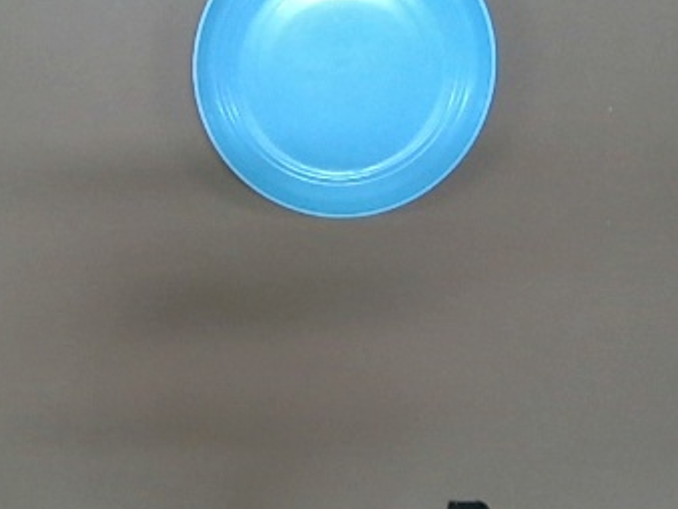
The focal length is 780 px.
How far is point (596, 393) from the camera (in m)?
0.599
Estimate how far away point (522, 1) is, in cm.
51.8
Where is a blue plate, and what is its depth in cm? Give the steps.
Pixel: (346, 41)
Opposite edges: (193, 64), (494, 64)
Size in pixels = 494 - 193 = 301 px
Actual size: about 19.6 cm
Depth = focal length * actual size / size in pixels = 780 * 19.6 / 301 = 50.8 cm
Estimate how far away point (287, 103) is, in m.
0.530
